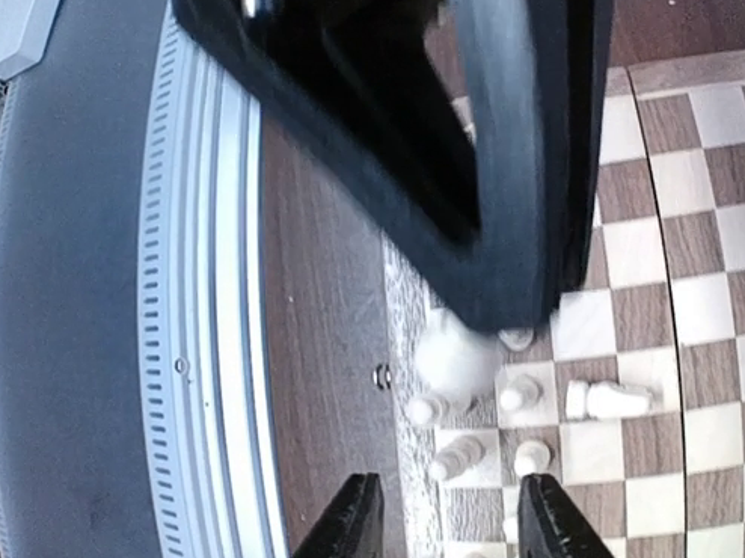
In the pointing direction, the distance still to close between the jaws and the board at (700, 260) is 13.2cm.
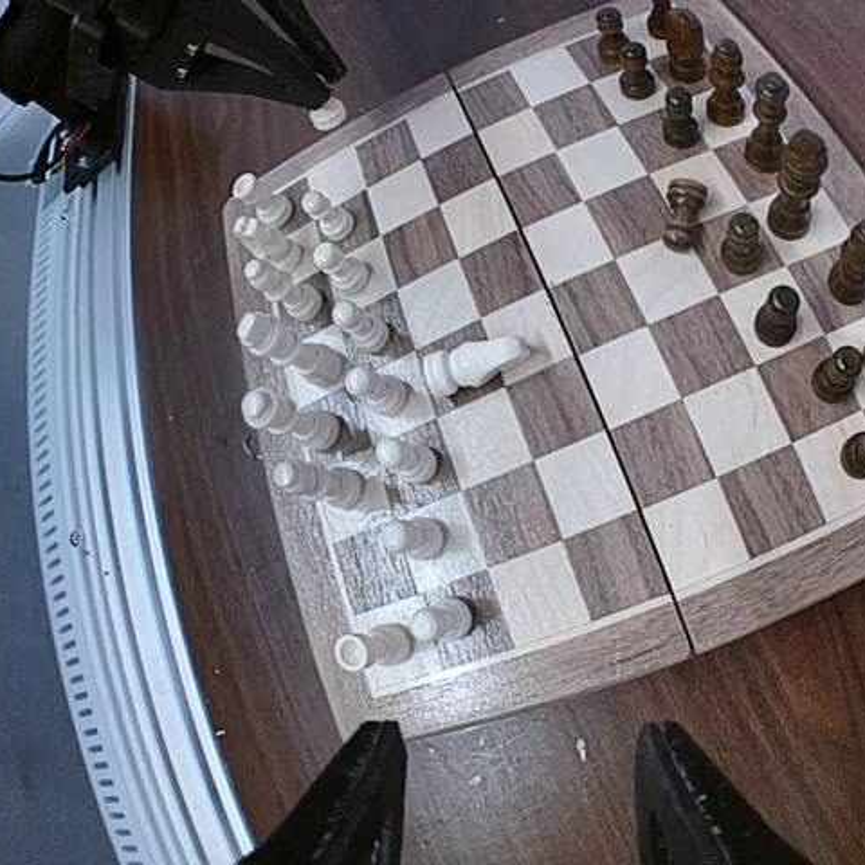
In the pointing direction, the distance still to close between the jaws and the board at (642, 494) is 11.9cm.
